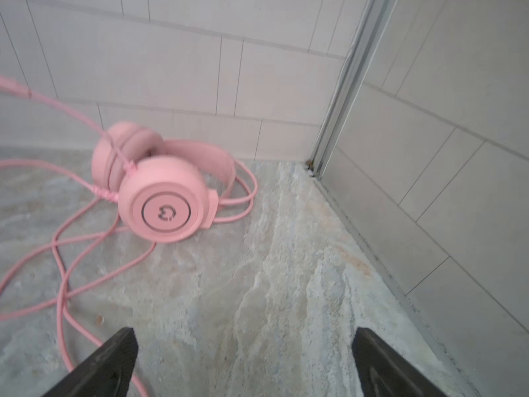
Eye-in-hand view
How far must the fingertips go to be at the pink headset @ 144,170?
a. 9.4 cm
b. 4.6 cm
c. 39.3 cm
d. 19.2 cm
d. 19.2 cm
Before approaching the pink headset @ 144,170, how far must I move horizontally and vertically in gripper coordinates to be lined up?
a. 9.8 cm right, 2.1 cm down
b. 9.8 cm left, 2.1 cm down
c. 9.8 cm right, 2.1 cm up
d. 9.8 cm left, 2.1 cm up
d. 9.8 cm left, 2.1 cm up
